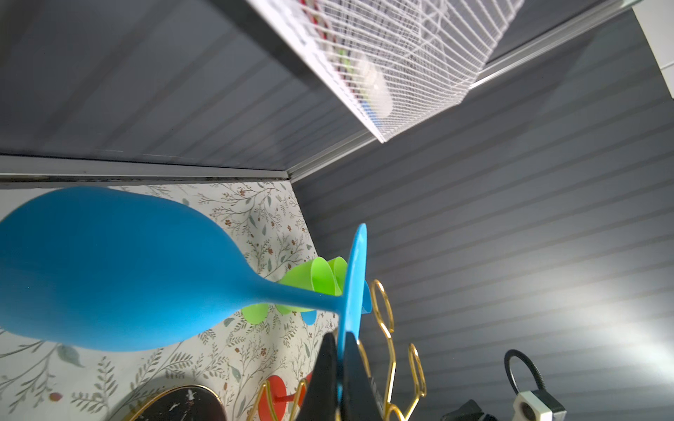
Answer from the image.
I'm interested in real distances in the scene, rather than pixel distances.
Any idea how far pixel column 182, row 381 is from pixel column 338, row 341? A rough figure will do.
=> Somewhere around 14 inches.
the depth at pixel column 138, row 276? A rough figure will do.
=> Depth: 4 inches.
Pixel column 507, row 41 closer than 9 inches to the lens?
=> nope
